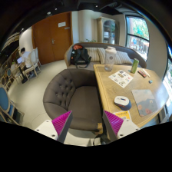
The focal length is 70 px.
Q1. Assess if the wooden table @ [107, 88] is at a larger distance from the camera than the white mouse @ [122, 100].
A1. yep

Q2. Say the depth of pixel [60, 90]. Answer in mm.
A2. From the viewpoint of this photo, pixel [60, 90] is 574 millimeters away.

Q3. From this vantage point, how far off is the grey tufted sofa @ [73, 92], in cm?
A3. The grey tufted sofa @ [73, 92] sits 75.5 centimeters from the camera.

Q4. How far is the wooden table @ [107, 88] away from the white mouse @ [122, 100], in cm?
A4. As the crow flies, the wooden table @ [107, 88] to the white mouse @ [122, 100] is 13.7 centimeters.

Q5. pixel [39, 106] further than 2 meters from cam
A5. nope

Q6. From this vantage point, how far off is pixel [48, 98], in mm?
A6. Along the camera's viewing axis, pixel [48, 98] is 433 millimeters out.

